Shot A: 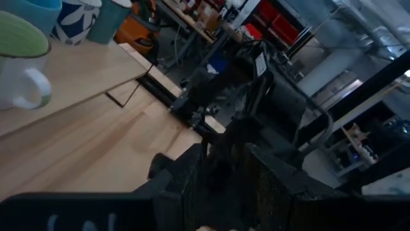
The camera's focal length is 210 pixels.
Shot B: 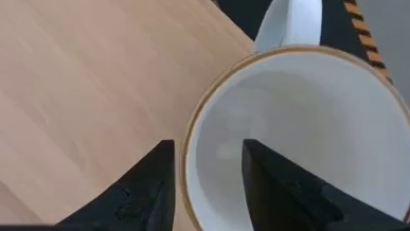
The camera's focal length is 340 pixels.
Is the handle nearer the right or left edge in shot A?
Left
